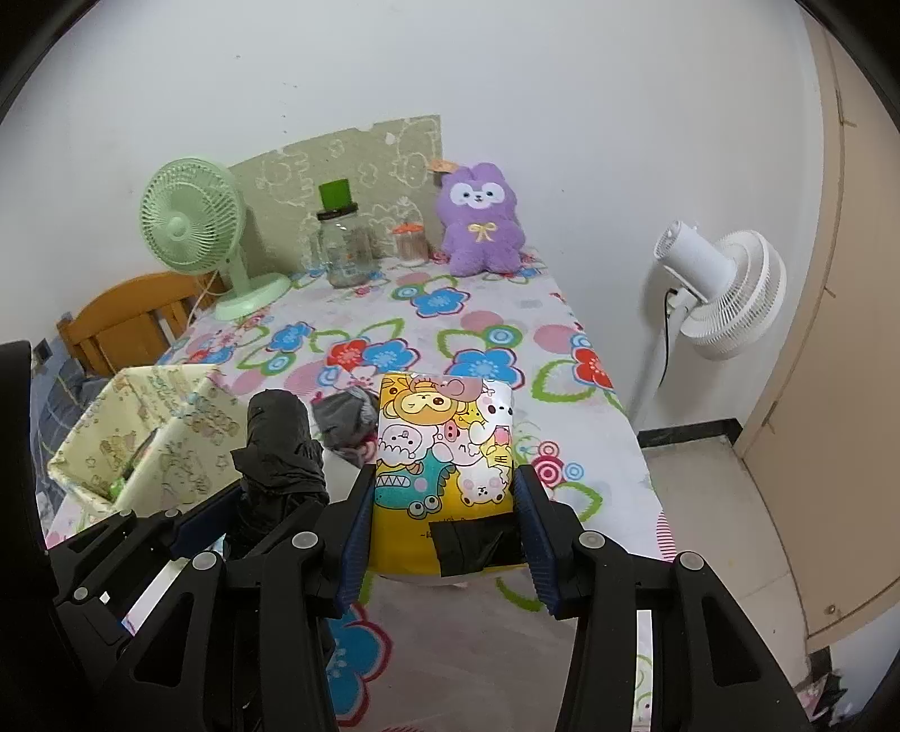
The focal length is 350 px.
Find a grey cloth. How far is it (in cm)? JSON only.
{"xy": [345, 415], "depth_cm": 27.0}
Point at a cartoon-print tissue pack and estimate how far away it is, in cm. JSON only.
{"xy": [445, 431], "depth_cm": 11.8}
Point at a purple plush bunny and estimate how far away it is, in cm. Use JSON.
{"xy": [476, 201], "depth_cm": 50.9}
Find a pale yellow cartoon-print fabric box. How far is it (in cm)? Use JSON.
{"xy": [198, 420], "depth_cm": 21.1}
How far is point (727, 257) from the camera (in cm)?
46.8
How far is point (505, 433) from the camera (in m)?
0.123
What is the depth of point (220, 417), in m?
0.237
